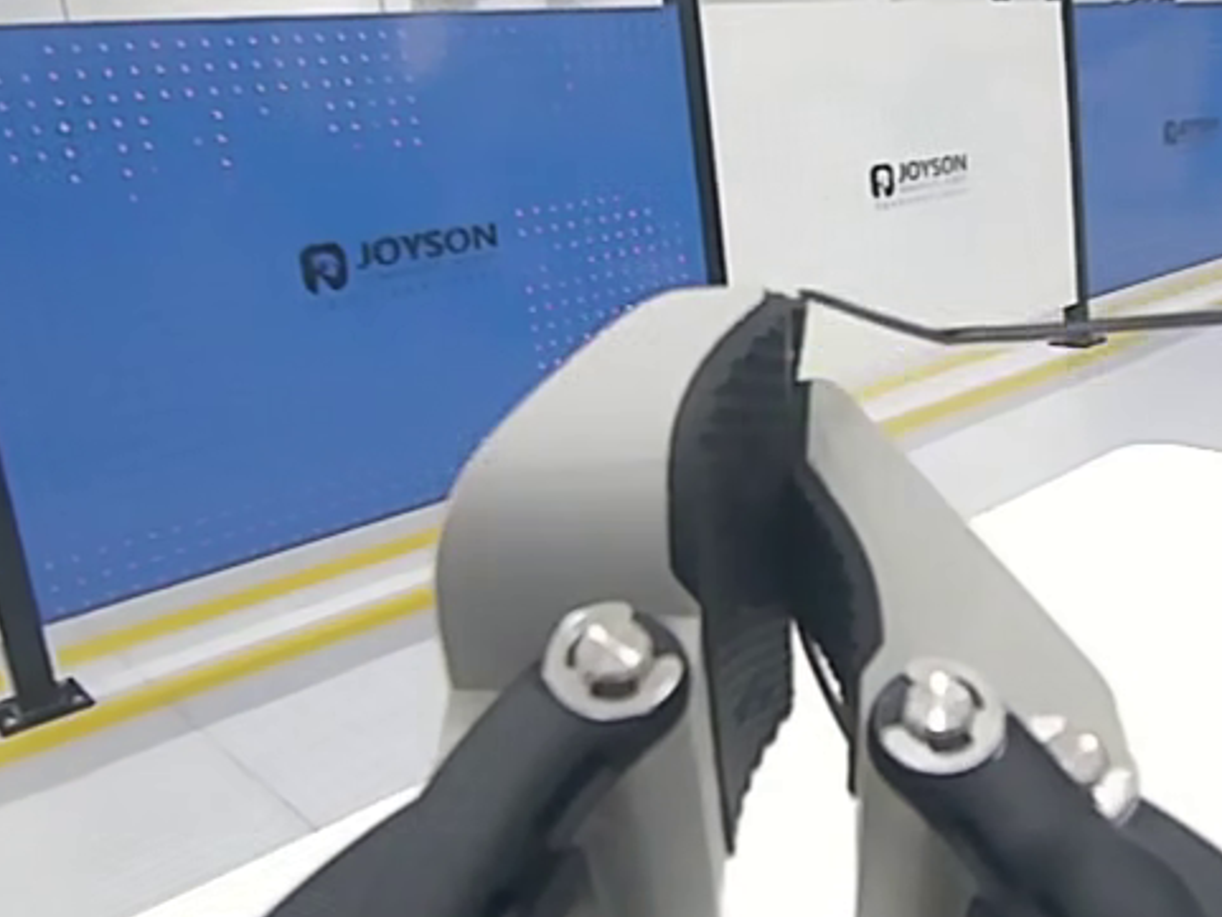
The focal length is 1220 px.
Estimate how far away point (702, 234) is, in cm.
265.3
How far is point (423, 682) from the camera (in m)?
1.876
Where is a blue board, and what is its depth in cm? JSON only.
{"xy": [262, 270], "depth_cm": 205.2}
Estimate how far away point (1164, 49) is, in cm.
362.4
